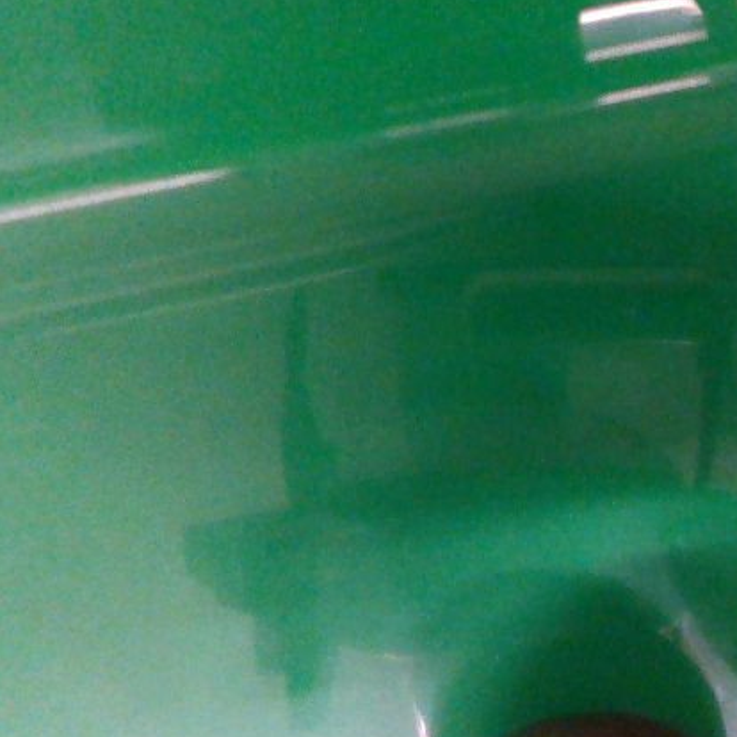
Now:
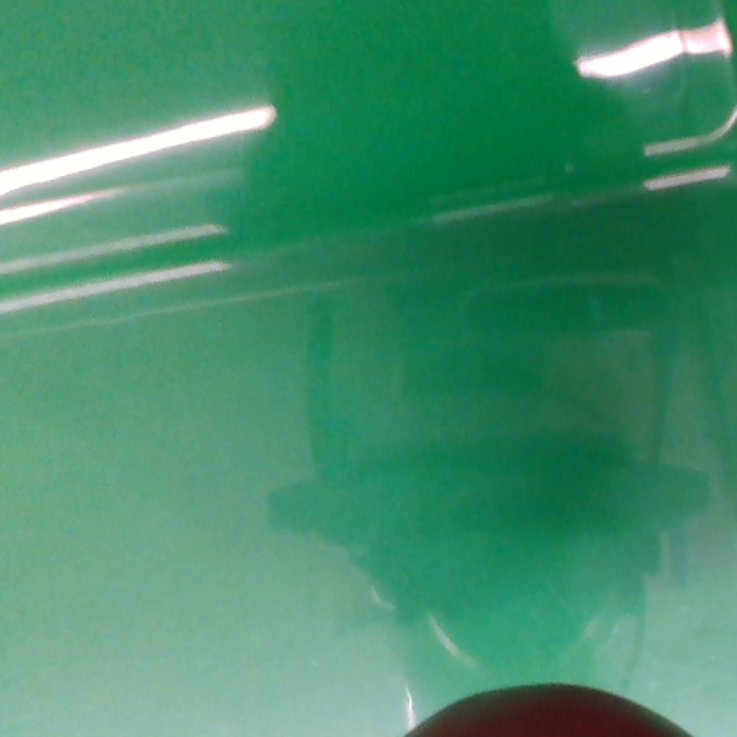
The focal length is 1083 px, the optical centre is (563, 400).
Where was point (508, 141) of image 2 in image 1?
[517, 20]
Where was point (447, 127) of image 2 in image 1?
out of view
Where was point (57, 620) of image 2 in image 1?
out of view
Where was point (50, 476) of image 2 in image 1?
out of view
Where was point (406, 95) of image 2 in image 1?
out of view
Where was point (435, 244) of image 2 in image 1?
[423, 162]
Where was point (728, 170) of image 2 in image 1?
out of view
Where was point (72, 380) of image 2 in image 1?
out of view
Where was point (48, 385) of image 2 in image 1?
out of view
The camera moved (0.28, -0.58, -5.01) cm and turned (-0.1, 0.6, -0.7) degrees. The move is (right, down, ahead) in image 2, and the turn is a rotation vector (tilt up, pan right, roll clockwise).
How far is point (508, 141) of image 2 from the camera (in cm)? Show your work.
Same point in image 1: (517, 20)
Lens distortion: small
With the camera's turn undone = (517, 20) rotated by (0.1, -0.6, 0.7) degrees = (510, 17)
Parallax in y = 17 − 141 = -124 px
Pixels from centre = 17 − 400 = -383 px
Depth = (focal length × move down − pixels from centre × move ahead) / parallax = (1083 × (-0.58) − (-383) × (-5.01)) / (-124) = (-628.14 − 1918.83) / (-124) = -2546.97 / (-124) = 20.5 cm
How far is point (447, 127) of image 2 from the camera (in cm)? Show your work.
Same point in image 1: out of view, so can't triangulate
Estimated depth ≈ 20.3 cm
